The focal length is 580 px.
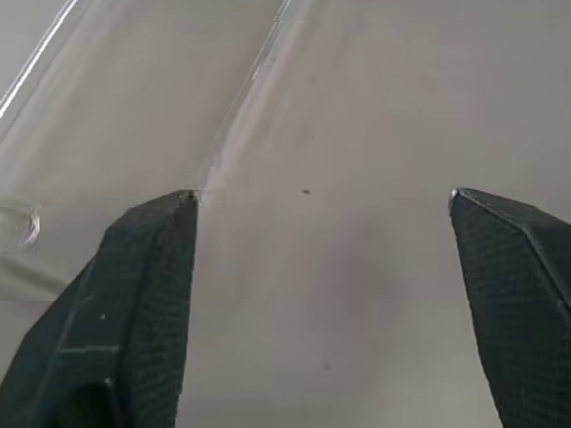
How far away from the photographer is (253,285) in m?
0.129

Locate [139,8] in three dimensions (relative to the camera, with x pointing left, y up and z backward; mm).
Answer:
(42, 60, -163)

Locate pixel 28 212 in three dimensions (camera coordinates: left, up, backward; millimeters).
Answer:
(63, 0, -140)

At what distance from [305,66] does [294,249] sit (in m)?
0.053

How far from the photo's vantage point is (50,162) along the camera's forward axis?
14.5 cm

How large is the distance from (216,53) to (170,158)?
3.5 centimetres

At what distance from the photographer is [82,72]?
0.155 m

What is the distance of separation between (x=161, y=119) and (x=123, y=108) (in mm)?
11

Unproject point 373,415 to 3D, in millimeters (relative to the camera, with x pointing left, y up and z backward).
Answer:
(-16, -36, -106)

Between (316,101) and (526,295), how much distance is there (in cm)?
9.2

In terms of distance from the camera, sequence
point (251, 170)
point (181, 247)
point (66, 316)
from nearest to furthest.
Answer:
point (66, 316) < point (181, 247) < point (251, 170)

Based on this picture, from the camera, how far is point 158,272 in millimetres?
73

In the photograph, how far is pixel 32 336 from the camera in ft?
0.216

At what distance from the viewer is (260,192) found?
142 mm

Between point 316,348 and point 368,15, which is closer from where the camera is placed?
point 316,348

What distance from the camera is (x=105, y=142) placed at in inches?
5.77

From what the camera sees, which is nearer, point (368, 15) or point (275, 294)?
point (275, 294)

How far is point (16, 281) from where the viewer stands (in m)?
0.132

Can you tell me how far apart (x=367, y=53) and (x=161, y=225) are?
100 mm

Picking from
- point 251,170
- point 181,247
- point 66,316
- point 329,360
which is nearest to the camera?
point 66,316

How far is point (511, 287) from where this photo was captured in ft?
0.254

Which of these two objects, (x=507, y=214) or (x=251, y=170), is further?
(x=251, y=170)

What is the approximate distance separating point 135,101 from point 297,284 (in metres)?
0.066
